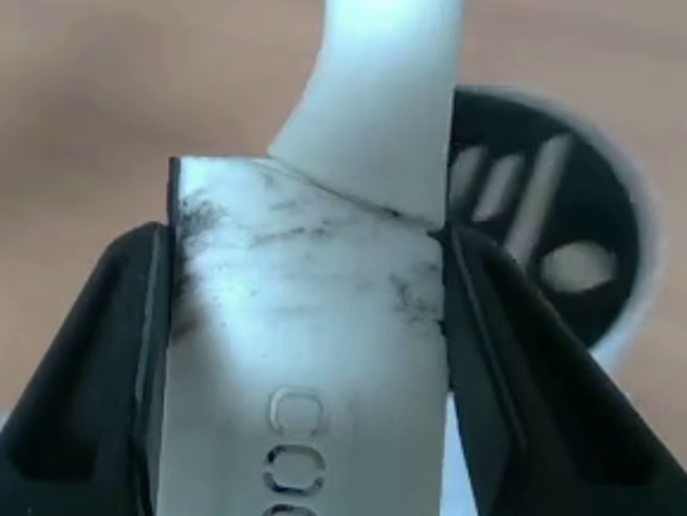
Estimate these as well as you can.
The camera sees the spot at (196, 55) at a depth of 28 inches.
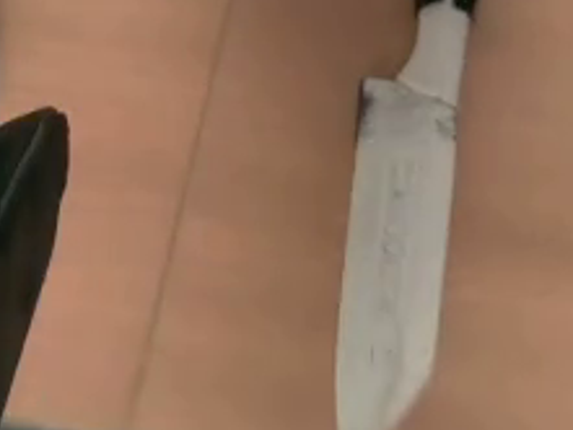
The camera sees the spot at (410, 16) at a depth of 16 inches.
